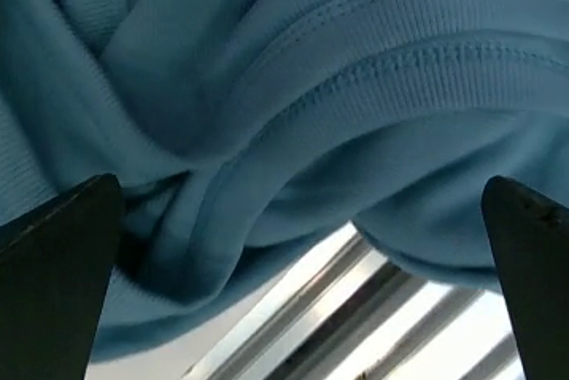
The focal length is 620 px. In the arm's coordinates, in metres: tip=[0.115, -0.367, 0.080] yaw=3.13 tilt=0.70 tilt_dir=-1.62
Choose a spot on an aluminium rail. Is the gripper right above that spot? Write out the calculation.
Aluminium rail: at (329, 368)
Going straight down, the gripper lands at: (305, 169)
Offset right in the image ≈ 0.011 m
Offset up in the image ≈ -0.091 m
Image right, in the arm's axes = (cos(yaw), sin(yaw)) = (cos(3.13), sin(3.13)) = (-1.000, 0.012)
Image up, in the arm's axes = (-sin(yaw), cos(yaw)) = (-0.012, -1.000)
Move = offset right × image right + offset up × image up = 0.011 × (-1.000, 0.012) + (-0.091) × (-0.012, -1.000) = (-0.010, 0.091) m
Target = tip + move = (0.115, -0.367) + (-0.010, 0.091) = (0.105, -0.276) m
Distance to move = √((-0.010)² + 0.091²) = 0.092 m
Lined up (within 0.02 m)? 0.092 ≥ 0.02, so no
